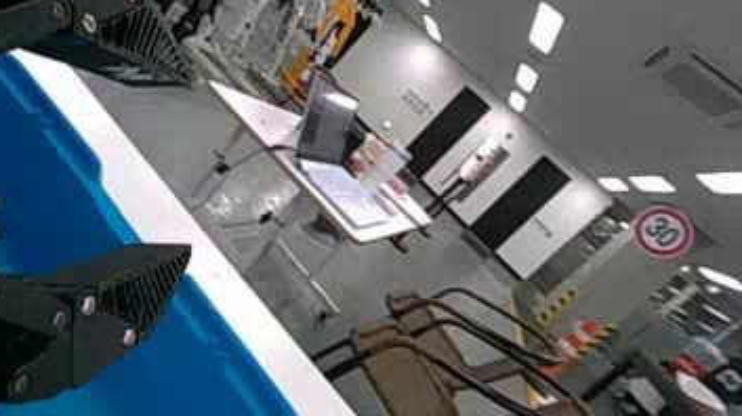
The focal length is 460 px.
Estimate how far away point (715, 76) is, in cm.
324.6
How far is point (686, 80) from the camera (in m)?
3.561
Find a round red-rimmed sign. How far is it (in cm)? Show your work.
Location: (663, 225)
Opposite edges: (644, 212), (684, 252)
Apparent span = √((684 - 644)² + (252 - 212)²) = 57 px
True span ≈ 49.4 cm
Distance from the camera = focal length × true span / apparent span = 460 × 49.4 / 57 = 398.7 cm
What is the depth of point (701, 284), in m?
8.461
